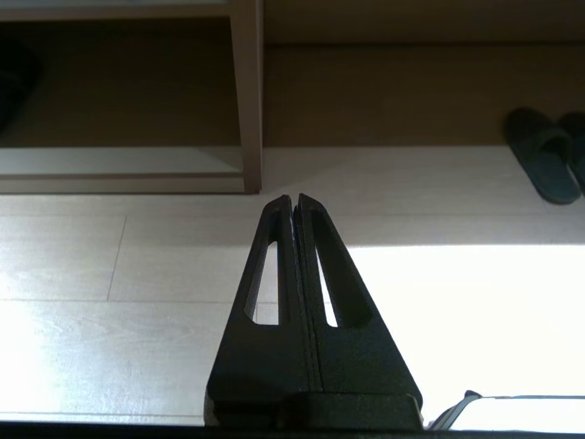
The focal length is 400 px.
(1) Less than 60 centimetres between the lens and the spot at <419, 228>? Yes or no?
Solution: no
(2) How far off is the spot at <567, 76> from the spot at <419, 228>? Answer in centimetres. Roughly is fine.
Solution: They're about 65 centimetres apart.
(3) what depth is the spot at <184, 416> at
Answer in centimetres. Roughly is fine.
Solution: Approximately 64 centimetres.
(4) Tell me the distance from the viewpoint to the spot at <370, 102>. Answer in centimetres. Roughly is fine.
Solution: Its depth is about 103 centimetres.
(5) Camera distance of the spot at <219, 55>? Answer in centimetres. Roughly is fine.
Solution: 99 centimetres, roughly.
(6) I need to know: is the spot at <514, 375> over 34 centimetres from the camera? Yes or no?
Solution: yes
